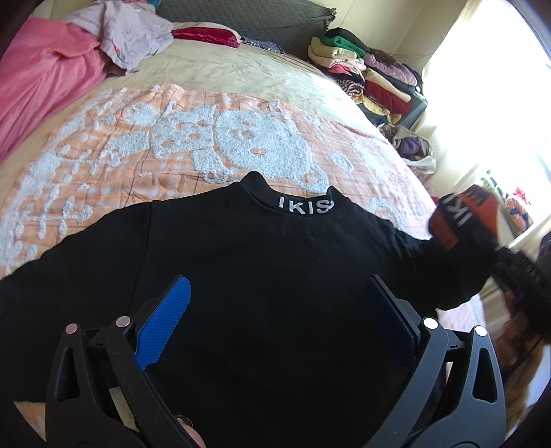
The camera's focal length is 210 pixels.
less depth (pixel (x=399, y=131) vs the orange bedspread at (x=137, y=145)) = orange bedspread at (x=137, y=145)
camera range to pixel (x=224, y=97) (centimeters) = 41.8
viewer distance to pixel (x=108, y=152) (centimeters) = 22.1
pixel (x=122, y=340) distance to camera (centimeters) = 5.2
